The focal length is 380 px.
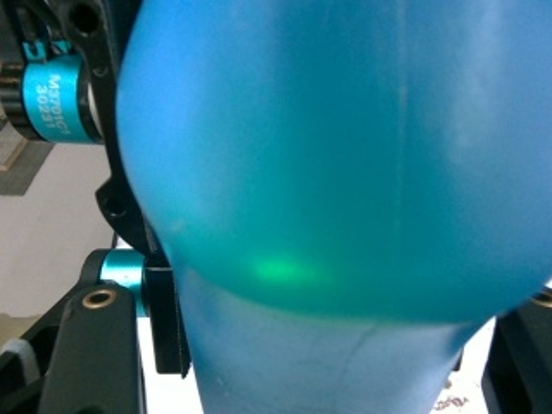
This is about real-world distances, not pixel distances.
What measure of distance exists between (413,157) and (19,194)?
1.50 m

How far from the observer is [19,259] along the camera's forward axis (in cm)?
105.9

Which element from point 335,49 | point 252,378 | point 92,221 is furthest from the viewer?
point 92,221

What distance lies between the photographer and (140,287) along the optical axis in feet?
0.28

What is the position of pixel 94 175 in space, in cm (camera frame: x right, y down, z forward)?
(-66.3, -11.6, 132.2)

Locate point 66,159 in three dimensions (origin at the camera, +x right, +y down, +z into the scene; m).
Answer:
(-0.797, -0.181, 1.371)

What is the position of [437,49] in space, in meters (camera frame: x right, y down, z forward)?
(0.018, -0.018, 0.044)

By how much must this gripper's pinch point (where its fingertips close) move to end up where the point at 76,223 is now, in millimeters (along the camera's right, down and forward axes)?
(-644, 44, 1052)

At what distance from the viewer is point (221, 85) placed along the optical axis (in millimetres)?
44

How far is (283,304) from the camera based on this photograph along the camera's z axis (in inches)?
1.95

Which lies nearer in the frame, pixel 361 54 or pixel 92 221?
pixel 361 54

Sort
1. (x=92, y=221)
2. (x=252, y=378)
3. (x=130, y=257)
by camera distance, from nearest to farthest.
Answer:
(x=252, y=378)
(x=130, y=257)
(x=92, y=221)

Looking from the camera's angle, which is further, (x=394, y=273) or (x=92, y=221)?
(x=92, y=221)

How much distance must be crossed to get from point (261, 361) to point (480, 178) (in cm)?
4.3

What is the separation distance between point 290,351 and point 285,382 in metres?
0.01

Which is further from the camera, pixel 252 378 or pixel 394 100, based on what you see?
pixel 252 378

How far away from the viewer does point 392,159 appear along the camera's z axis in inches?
1.78

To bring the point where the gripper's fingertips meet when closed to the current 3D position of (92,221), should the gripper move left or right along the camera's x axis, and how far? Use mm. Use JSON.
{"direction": "left", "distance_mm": 598}

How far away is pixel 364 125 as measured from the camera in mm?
45

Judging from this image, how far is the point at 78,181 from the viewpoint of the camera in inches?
50.96

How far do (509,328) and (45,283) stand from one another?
1.18 metres

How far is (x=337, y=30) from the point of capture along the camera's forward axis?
4.3 cm

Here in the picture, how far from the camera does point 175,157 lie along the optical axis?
4.7 cm

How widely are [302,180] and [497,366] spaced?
2.33 inches

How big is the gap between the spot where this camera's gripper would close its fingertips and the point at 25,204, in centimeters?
138.5

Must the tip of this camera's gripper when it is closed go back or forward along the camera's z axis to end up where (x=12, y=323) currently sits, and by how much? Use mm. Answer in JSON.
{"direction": "forward", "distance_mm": 266}

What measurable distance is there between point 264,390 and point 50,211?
1351 mm
